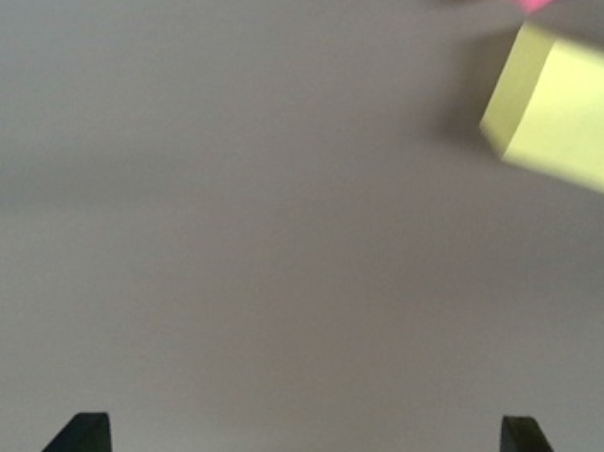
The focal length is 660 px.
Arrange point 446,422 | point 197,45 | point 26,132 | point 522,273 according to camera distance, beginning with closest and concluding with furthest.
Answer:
point 197,45 → point 26,132 → point 522,273 → point 446,422

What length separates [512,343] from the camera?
456mm

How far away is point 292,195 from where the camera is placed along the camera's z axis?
41.5cm

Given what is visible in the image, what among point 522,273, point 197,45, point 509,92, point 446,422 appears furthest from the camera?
point 446,422

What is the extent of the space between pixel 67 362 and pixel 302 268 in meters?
0.184

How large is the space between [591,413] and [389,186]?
0.240m

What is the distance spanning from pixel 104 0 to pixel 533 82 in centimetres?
23.5

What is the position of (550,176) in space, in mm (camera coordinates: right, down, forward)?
(155, -31, 401)

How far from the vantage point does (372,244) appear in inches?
16.82

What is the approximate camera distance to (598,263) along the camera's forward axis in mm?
426

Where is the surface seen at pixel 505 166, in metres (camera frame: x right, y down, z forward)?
(0.126, -0.037, 0.400)

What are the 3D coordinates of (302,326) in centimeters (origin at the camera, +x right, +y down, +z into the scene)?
(0.1, 6.9, 45.8)

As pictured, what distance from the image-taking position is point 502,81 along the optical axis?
36.8 centimetres

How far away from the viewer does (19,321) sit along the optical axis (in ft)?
1.526

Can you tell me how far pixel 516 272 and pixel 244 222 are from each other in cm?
18.1

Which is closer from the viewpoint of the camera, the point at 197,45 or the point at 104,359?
the point at 197,45

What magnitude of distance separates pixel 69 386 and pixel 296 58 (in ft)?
0.946

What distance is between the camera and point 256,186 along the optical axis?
0.413 metres

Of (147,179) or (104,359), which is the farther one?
(104,359)

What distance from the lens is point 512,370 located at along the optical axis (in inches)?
18.36

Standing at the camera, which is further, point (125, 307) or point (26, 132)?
point (125, 307)

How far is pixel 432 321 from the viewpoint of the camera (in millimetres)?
451

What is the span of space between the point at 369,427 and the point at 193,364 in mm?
138
